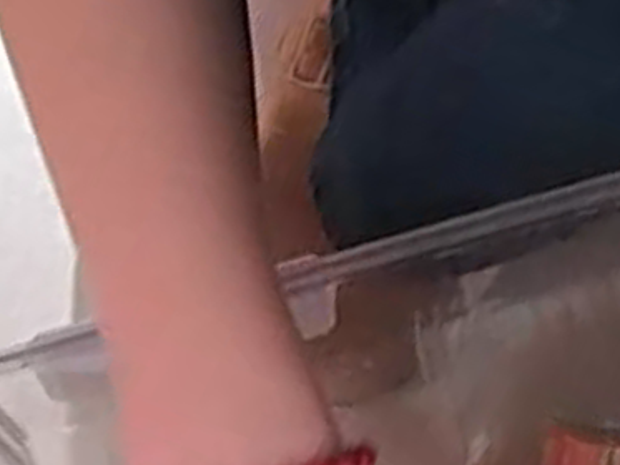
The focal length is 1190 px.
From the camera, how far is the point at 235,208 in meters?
0.315

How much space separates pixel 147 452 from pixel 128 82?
0.100 metres

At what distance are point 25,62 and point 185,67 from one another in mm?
52

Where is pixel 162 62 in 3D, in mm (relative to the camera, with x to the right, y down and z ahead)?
(-40, -46, 325)

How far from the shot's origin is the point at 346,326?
41.2 centimetres

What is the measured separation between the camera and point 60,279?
53.1cm

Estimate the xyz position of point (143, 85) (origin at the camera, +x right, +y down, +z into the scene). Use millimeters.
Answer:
(-44, -39, 325)

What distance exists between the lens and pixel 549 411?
511 millimetres

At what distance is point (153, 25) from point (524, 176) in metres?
0.122

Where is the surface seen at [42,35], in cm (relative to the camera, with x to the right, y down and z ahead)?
(-7.5, -5.5, 34.2)

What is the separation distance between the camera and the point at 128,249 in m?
0.322

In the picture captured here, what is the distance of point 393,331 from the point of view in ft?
1.374

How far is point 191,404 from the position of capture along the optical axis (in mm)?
301

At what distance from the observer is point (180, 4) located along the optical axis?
33.1 centimetres

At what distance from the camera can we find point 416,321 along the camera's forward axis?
0.417 metres

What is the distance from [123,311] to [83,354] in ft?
0.191

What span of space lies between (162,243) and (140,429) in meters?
0.049
